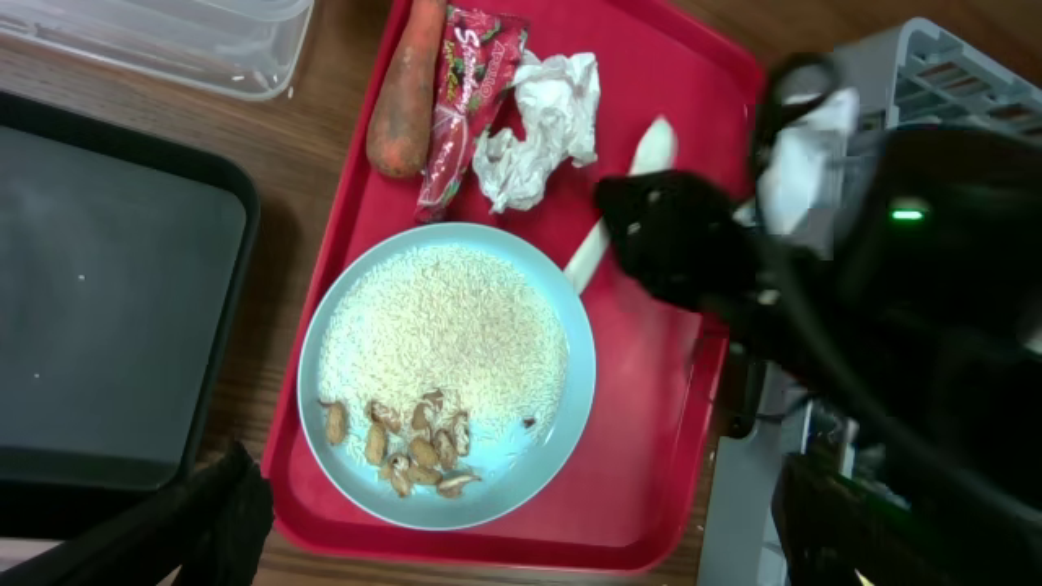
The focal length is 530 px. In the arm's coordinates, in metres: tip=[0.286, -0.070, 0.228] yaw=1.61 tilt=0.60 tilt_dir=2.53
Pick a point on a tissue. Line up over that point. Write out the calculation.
Tissue: at (556, 82)
Going straight down, the gripper lands at: (369, 355)
Error right in the image ≈ 0.104 m
Error up in the image ≈ 0.166 m
Image right, in the arm's axes = (cos(yaw), sin(yaw)) = (cos(1.61), sin(1.61)) = (-0.039, 0.999)
Image up, in the arm's axes = (-sin(yaw), cos(yaw)) = (-0.999, -0.039)
Move = error right × image right + error up × image up = 0.104 × (-0.039, 0.999) + 0.166 × (-0.999, -0.039) = (-0.170, 0.097) m
Goal = tip + move = (0.286, -0.070) + (-0.170, 0.097) = (0.116, 0.027) m
Length of the move = √((-0.170)² + 0.097²) = 0.196 m
Lined up before moving (within 0.02 m)? 0.196 ≥ 0.02, so no
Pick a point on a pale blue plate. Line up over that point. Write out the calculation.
Pale blue plate: at (425, 511)
Going straight down, the gripper lands at: (369, 355)
Error right in the image ≈ 0.033 m
Error up in the image ≈ -0.095 m
Image right, in the arm's axes = (cos(yaw), sin(yaw)) = (cos(1.61), sin(1.61)) = (-0.039, 0.999)
Image up, in the arm's axes = (-sin(yaw), cos(yaw)) = (-0.999, -0.039)
Move = error right × image right + error up × image up = 0.033 × (-0.039, 0.999) + (-0.095) × (-0.999, -0.039) = (0.094, 0.037) m
Goal = tip + move = (0.286, -0.070) + (0.094, 0.037) = (0.380, -0.033) m
Length of the move = √(0.094² + 0.037²) = 0.101 m
Lined up before moving (within 0.02 m)? 0.101 ≥ 0.02, so no
